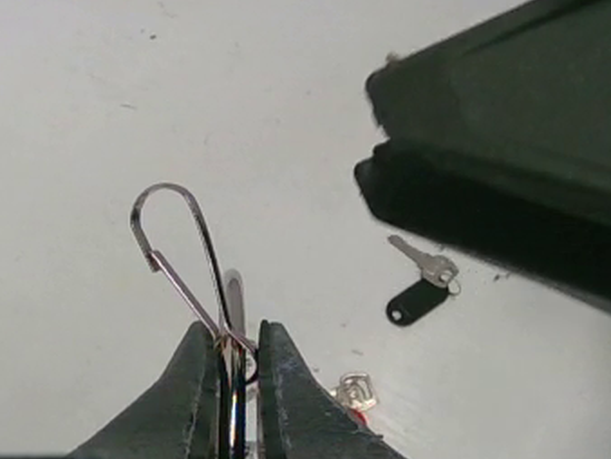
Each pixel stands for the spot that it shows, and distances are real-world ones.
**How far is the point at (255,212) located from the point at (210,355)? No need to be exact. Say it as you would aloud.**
Thirty-nine centimetres.

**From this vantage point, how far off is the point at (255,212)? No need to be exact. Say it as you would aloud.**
Fifty-one centimetres.

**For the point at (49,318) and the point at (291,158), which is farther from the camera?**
The point at (291,158).

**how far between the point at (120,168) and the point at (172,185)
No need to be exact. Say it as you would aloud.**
Four centimetres.

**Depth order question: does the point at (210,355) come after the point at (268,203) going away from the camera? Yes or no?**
No.

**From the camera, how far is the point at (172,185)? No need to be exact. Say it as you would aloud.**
Fifty-two centimetres.

